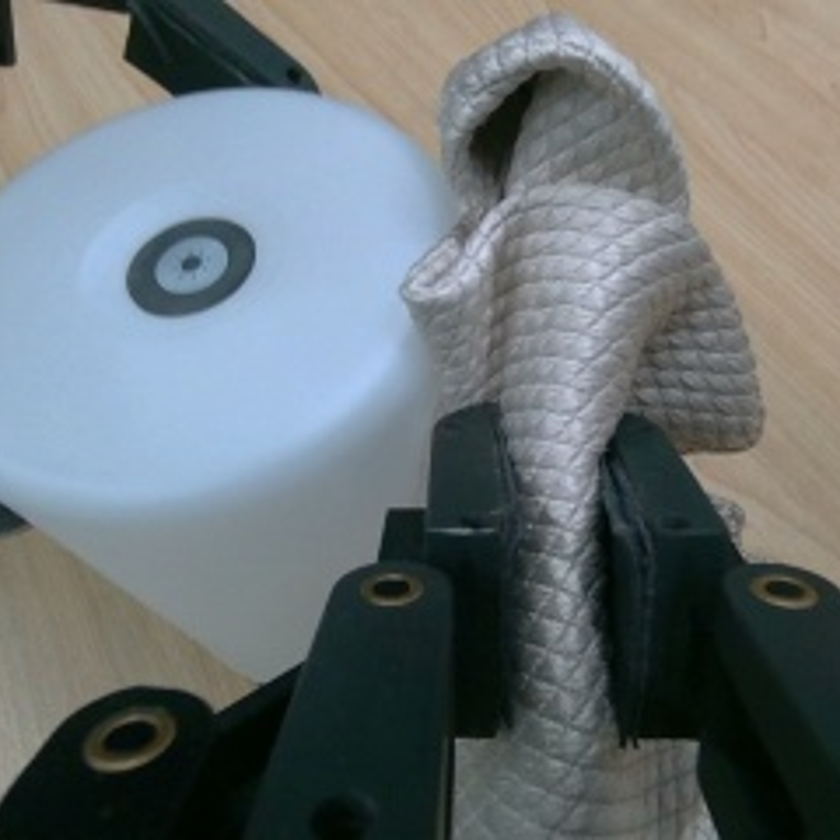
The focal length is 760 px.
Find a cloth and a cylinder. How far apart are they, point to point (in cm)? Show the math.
Cloth: at (593, 299), depth ≈ 9.1 cm
Cylinder: at (169, 404), depth ≈ 10.0 cm
Difference across the image ≈ 5.6 cm
Depth difference = 10.0 − 9.1 = 0.9 cm
Straight-line distance = √(difference across the image² + depth difference²) = √(5.6² + 0.9²) = 5.7 cm
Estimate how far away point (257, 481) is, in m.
0.10
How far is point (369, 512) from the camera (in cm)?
9.3
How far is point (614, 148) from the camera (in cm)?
9.2
